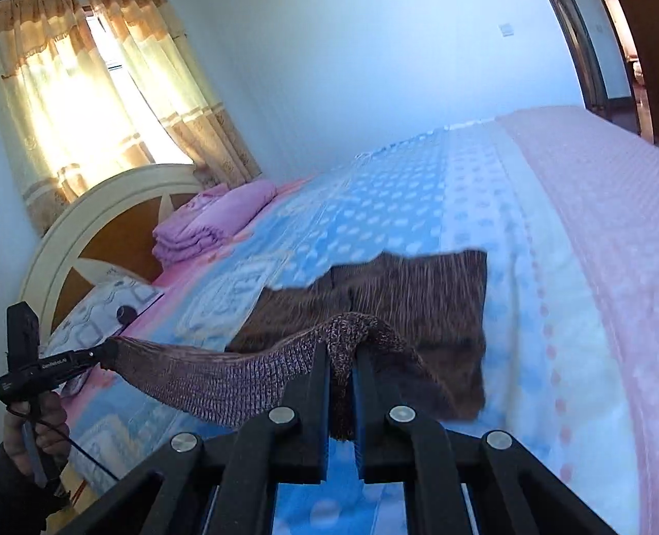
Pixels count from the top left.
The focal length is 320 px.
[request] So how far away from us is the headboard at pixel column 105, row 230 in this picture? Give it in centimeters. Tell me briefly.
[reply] The camera is separated from the headboard at pixel column 105, row 230 by 116.1 cm.
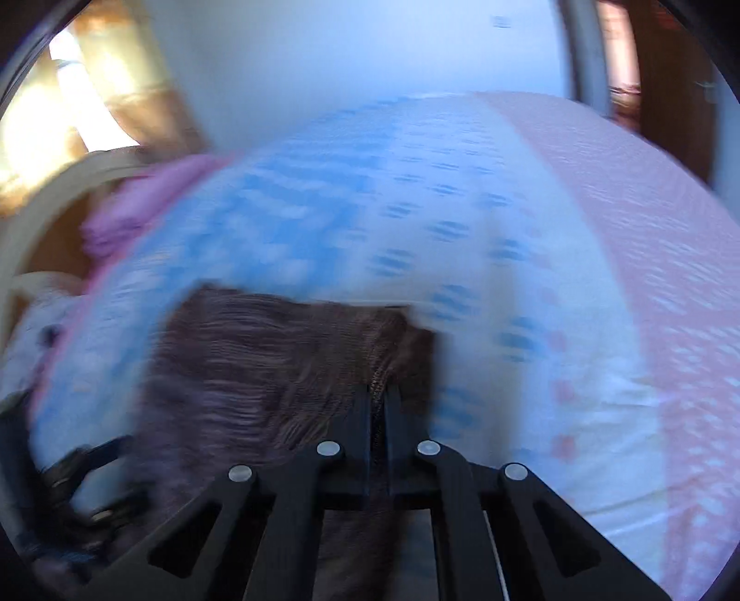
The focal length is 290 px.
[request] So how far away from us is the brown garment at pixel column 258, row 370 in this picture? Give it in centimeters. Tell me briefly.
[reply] The camera is separated from the brown garment at pixel column 258, row 370 by 15.8 cm.
